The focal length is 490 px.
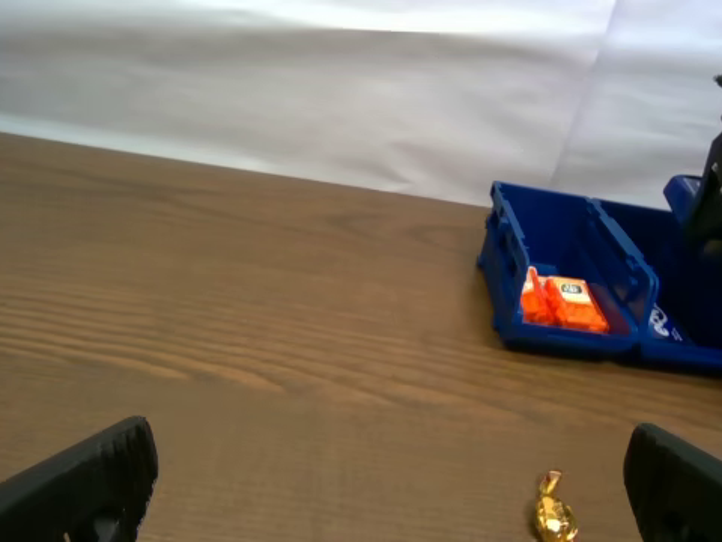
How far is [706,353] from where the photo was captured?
0.361m

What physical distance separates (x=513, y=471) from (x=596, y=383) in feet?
0.401

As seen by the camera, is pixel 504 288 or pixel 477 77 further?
pixel 477 77

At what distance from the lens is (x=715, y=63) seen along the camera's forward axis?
0.504 m

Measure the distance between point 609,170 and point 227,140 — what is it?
0.463 meters

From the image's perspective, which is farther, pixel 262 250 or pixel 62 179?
pixel 62 179

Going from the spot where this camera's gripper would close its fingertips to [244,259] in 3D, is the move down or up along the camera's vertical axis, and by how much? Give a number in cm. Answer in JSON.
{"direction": "up", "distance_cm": 4.6}

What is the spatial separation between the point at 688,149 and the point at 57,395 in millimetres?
657

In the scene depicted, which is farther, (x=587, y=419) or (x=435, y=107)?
(x=435, y=107)

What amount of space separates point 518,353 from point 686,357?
0.127 m

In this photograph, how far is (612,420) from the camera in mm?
334

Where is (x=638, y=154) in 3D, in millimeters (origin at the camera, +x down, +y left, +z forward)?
(-138, -328, 560)

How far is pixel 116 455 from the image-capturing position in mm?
90

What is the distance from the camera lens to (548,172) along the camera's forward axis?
0.577 meters

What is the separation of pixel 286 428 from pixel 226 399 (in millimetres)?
44

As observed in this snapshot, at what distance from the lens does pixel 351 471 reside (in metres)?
0.276

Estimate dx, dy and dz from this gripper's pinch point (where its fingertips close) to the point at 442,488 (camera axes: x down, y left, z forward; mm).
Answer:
(88, -43, 178)

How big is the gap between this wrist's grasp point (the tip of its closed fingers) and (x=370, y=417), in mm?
222

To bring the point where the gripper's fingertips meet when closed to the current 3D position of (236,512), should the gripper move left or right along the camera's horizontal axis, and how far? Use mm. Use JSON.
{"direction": "left", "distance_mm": 67}

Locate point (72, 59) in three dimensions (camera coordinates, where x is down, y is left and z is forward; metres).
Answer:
(-0.241, 0.328, 0.566)

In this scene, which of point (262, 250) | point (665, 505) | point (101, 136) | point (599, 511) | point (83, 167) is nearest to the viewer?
point (665, 505)

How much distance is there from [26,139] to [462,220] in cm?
53.7

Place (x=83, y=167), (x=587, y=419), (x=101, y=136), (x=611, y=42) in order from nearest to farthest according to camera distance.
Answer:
(x=587, y=419)
(x=611, y=42)
(x=83, y=167)
(x=101, y=136)

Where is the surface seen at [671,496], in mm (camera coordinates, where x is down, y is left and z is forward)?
(36, -49, 75)

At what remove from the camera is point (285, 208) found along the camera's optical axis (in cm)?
54.3

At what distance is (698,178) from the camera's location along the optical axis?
0.397 m

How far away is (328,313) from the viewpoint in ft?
1.297
